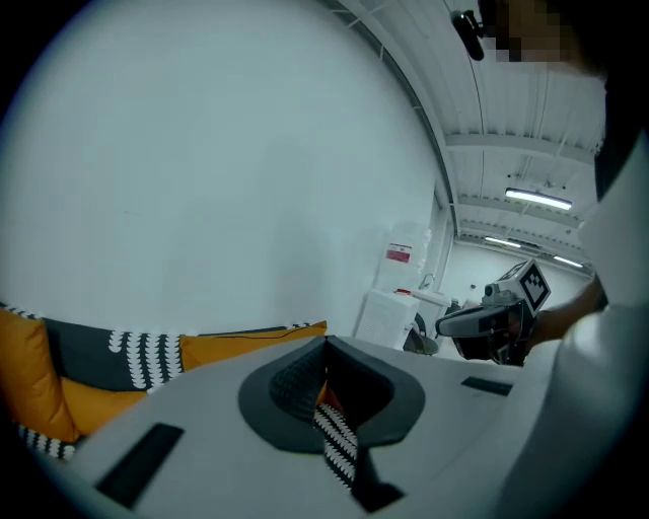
**Question:** Pick the nearer of point (x=382, y=312) and the cushion at (x=254, y=344).
A. the cushion at (x=254, y=344)
B. point (x=382, y=312)
**Answer:** A

**Question:** Which object, point (x=264, y=218) or point (x=402, y=137), has more distance to the camera?
A. point (x=402, y=137)
B. point (x=264, y=218)
**Answer:** A

**Question:** I'd like to know which is nearer the camera: point (x=241, y=178) or point (x=425, y=255).
A. point (x=425, y=255)
B. point (x=241, y=178)
**Answer:** B

**Question:** I want to know how far point (x=346, y=282) is from the camera.
A. 39.6 centimeters
B. 59.1 centimeters
C. 26.6 centimeters
D. 88.1 centimeters
**Answer:** D

**Question:** How far away from the viewer does point (x=394, y=339) sit?
A. 81.1 centimeters
B. 138.9 centimeters
**Answer:** A

